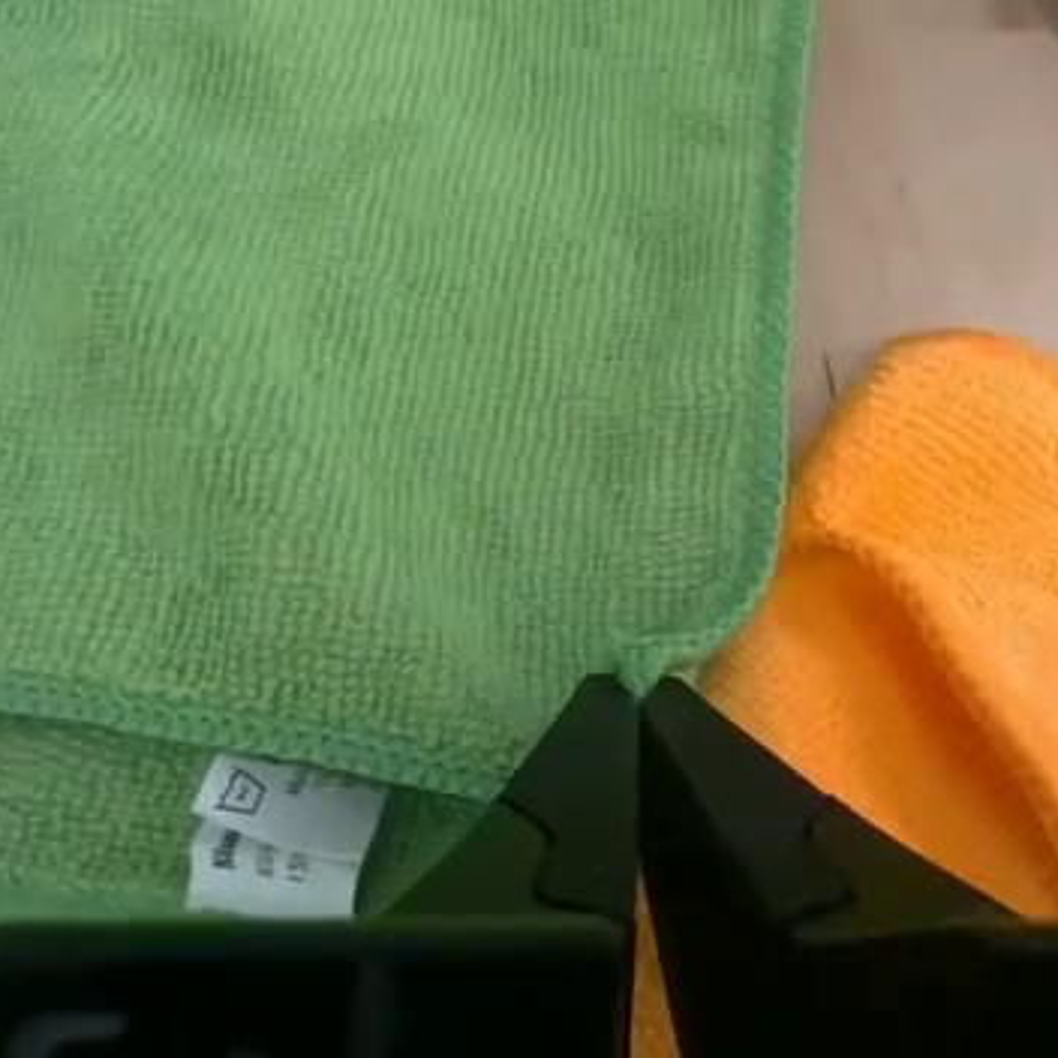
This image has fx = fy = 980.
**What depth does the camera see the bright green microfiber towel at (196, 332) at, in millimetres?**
133 mm

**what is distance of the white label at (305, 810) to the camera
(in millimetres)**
115 mm

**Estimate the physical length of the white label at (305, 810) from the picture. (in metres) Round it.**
0.02 m

